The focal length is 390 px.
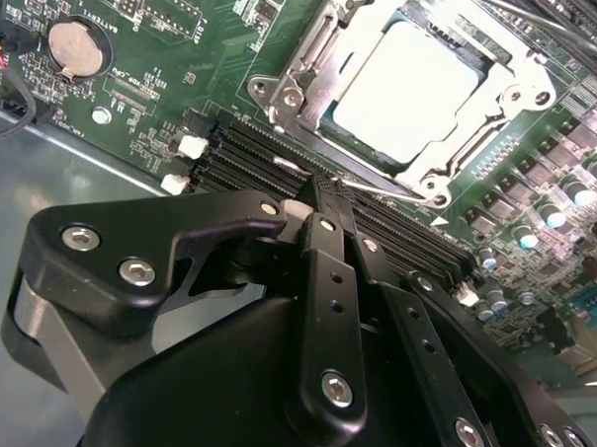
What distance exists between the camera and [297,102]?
0.150m

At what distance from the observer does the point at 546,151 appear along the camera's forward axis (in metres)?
0.156

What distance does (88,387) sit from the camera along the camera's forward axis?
0.205ft

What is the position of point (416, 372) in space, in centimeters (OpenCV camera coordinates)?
(2.3, 2.8, 7.5)

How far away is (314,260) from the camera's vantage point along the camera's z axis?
9.5cm

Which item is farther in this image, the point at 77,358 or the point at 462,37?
the point at 462,37

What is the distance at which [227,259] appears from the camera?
107 millimetres

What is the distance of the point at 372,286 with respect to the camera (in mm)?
103

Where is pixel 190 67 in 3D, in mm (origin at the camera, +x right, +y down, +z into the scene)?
(-42, -61, 151)

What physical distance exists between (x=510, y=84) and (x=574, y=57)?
0.077 ft

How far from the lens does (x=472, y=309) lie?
0.702 ft

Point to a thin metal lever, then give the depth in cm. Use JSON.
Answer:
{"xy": [383, 189], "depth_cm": 17.7}

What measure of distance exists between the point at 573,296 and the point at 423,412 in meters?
0.188

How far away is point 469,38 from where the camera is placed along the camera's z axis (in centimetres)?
13.6

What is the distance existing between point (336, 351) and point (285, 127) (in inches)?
4.31

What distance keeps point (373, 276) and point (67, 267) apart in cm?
7.3

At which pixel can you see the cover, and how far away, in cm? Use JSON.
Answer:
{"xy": [314, 58], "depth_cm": 14.1}

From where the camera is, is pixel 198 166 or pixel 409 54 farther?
pixel 198 166

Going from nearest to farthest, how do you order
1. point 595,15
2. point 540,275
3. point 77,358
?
point 77,358 < point 595,15 < point 540,275
